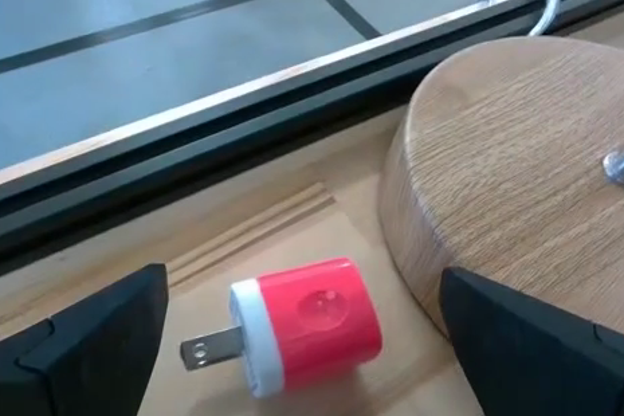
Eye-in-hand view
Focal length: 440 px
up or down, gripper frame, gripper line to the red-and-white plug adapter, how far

Down 9mm

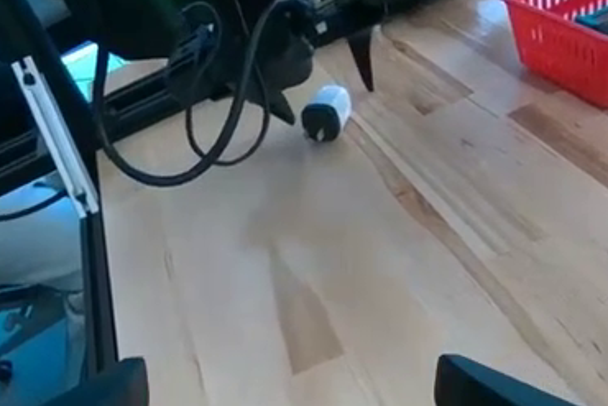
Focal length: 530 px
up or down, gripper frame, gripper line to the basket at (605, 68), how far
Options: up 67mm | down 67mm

up 67mm

